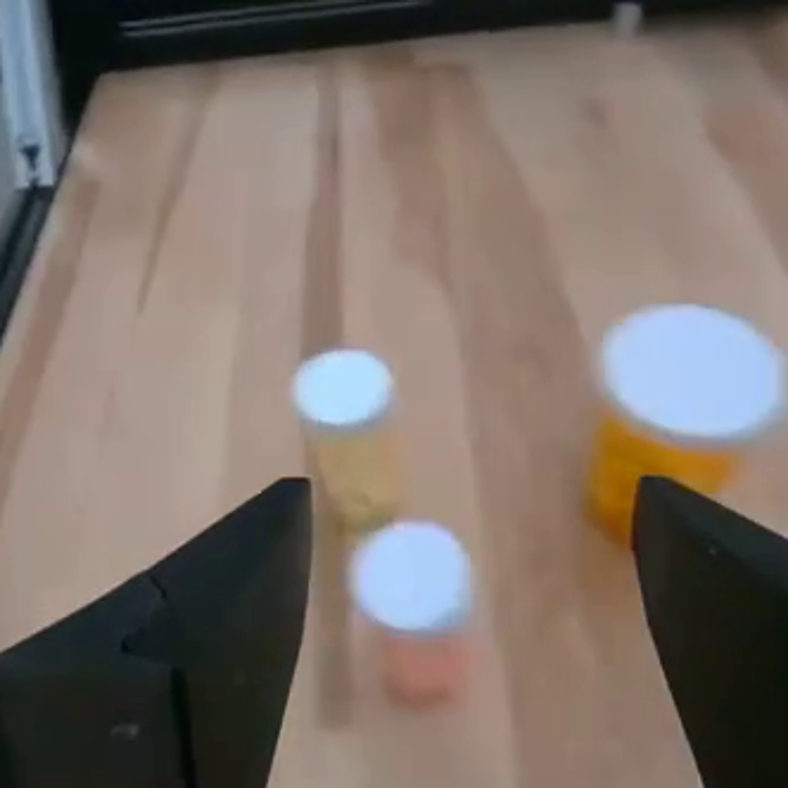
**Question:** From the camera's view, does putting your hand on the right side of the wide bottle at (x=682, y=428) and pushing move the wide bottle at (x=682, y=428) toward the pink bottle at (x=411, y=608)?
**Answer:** yes

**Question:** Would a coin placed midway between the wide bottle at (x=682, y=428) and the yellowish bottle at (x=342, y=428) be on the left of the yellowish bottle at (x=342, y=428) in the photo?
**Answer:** no

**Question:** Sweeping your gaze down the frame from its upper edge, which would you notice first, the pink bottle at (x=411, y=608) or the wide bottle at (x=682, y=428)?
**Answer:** the wide bottle

